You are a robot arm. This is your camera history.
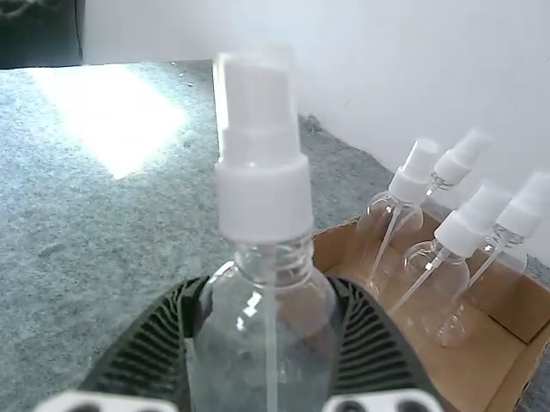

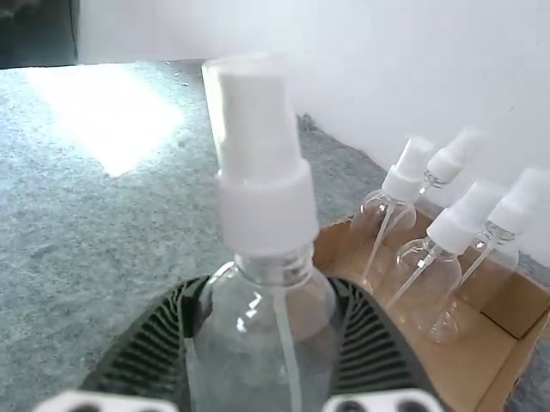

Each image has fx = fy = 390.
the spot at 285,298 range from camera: 10 cm.
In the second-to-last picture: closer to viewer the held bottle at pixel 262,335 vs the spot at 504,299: The held bottle at pixel 262,335.
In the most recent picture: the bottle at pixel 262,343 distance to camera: 10 cm.
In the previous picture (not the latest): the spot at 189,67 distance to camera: 59 cm.
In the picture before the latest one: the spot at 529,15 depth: 36 cm.
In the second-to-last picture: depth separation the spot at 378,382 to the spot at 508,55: 30 cm.
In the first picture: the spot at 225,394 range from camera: 11 cm.
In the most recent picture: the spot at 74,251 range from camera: 29 cm.
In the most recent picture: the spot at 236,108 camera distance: 8 cm.
